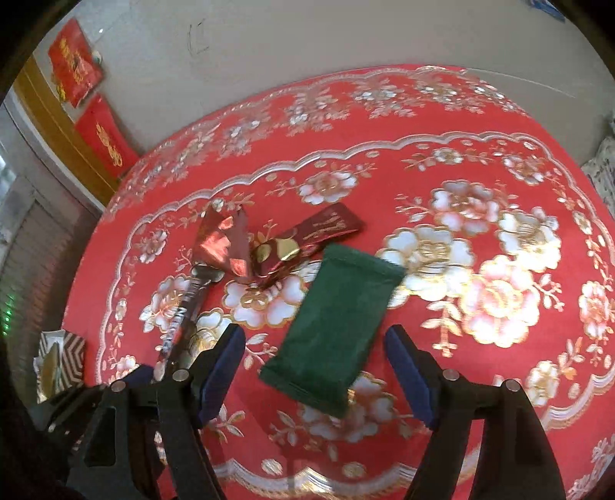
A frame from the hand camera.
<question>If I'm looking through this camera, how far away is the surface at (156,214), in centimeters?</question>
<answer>25.9cm</answer>
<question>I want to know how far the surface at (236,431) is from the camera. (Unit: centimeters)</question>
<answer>11.4cm</answer>
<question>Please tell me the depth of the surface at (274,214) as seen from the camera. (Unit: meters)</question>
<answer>0.192m</answer>
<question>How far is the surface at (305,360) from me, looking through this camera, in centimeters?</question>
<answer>12.3cm</answer>
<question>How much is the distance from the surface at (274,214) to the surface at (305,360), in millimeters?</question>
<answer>121mm</answer>
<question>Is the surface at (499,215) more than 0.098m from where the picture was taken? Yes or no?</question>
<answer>yes</answer>
